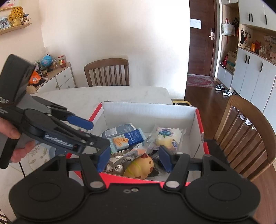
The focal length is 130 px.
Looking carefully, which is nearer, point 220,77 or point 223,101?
point 223,101

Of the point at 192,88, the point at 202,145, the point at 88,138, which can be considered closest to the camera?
the point at 88,138

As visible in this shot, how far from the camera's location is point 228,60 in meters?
1.850

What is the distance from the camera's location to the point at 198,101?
1944mm

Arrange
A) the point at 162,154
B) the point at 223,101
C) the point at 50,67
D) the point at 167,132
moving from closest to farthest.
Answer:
the point at 162,154 < the point at 167,132 < the point at 50,67 < the point at 223,101

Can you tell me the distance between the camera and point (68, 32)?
1015 mm

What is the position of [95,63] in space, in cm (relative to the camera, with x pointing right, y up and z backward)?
(-39.9, 54.4, -115.8)

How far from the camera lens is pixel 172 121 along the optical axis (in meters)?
0.364

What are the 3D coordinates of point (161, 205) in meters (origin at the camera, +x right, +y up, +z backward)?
(0.011, -0.036, -0.042)

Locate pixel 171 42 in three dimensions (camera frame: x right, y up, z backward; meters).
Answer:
(0.348, 0.724, -1.042)

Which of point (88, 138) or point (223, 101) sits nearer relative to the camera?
point (88, 138)

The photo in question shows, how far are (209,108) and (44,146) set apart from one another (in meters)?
2.072

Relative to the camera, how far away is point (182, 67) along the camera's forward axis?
3.907 ft

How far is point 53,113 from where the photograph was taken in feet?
0.606

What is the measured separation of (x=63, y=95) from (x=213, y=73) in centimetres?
311.5

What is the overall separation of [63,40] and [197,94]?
2239 mm

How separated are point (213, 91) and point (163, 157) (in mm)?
2610

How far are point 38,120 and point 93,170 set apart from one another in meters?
0.102

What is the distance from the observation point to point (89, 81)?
1.243 meters

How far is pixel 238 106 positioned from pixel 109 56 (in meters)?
1.217

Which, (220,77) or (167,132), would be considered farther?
(220,77)

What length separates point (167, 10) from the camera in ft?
2.750

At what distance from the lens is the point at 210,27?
194.6cm
